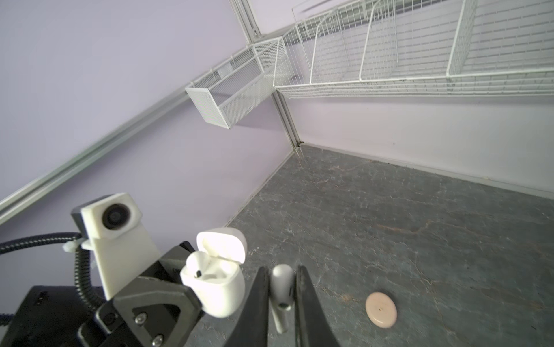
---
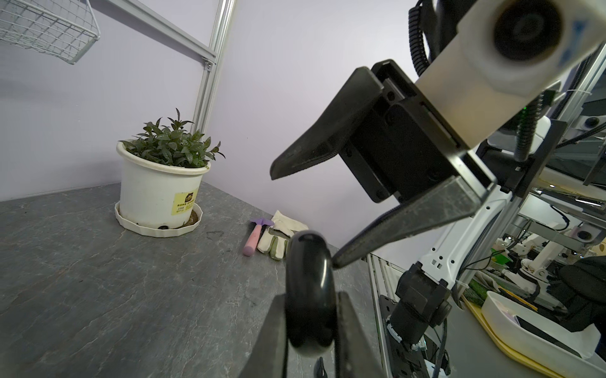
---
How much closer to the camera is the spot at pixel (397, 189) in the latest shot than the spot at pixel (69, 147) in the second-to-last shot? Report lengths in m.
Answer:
0.278
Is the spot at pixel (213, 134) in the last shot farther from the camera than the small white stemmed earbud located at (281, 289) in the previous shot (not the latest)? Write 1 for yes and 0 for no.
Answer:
1
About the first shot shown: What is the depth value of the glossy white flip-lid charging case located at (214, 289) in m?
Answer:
0.119
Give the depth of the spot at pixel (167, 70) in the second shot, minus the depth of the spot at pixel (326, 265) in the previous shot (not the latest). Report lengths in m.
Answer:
0.157
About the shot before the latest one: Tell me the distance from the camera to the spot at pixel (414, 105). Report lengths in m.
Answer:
0.464
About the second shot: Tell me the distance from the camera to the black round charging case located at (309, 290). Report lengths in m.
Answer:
0.079
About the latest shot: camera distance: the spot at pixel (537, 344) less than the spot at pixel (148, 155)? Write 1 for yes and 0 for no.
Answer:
0
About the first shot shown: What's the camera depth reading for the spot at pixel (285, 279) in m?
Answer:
0.091
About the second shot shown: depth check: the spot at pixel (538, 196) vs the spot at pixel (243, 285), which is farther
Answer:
spot at pixel (538, 196)
